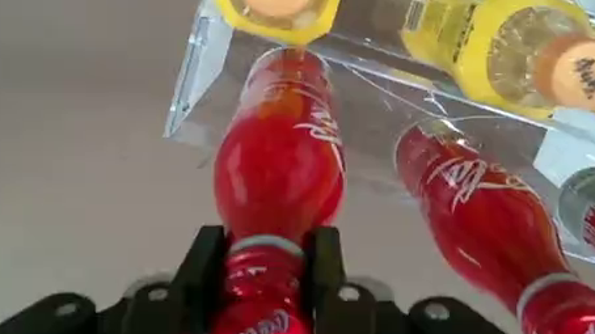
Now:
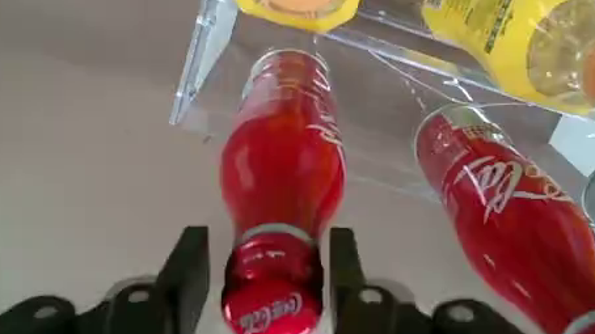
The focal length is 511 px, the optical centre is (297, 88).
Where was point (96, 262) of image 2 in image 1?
[90, 292]
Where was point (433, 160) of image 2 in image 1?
[410, 167]
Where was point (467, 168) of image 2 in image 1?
[439, 168]
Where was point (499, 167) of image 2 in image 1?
[467, 164]
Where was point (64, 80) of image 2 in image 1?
[64, 109]
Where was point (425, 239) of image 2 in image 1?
[415, 263]
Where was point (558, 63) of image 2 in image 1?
[514, 67]
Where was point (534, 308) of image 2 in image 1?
[495, 283]
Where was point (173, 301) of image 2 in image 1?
on the gripper
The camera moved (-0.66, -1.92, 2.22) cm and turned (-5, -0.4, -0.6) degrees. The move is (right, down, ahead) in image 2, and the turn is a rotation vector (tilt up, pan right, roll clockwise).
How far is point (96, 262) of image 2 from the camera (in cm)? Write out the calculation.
In image 1: (90, 292)
Lens distortion: small
With the camera's turn undone = (90, 292) rotated by (5, 0.4, 0.6) degrees = (98, 239)
Shift in y = 239 - 262 = -23 px
Pixels from centre = 239 - 88 = 151 px
Depth = (focal length * move down - pixels from centre * move ahead) / shift = (511 * (-1.92) - 151 * 2.22) / (-23) = (-981.12 - 335.22) / (-23) = -1316.34 / (-23) = 57.2 cm
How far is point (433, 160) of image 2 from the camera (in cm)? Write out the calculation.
In image 1: (410, 167)
Lens distortion: small
With the camera's turn undone = (410, 167) rotated by (5, 0.4, 0.6) degrees = (412, 123)
Shift in y = 123 - 160 = -37 px
Pixels from centre = 123 - 88 = 35 px
Depth = (focal length * move down - pixels from centre * move ahead) / shift = (511 * (-1.92) - 35 * 2.22) / (-37) = (-981.12 - 77.7) / (-37) = -1058.82 / (-37) = 28.6 cm
